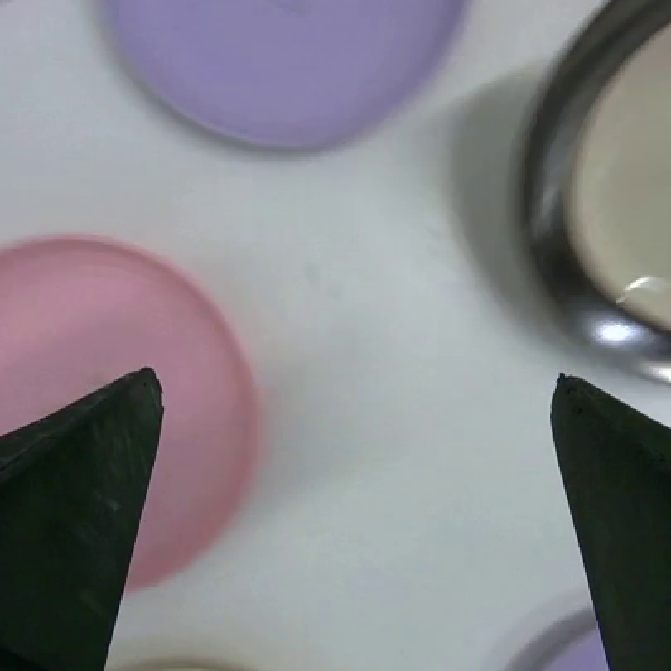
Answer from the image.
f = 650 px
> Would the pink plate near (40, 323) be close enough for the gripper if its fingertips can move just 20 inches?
Yes
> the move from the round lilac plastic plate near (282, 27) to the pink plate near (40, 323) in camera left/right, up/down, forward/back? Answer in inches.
Left 5 inches, down 6 inches, forward 0 inches
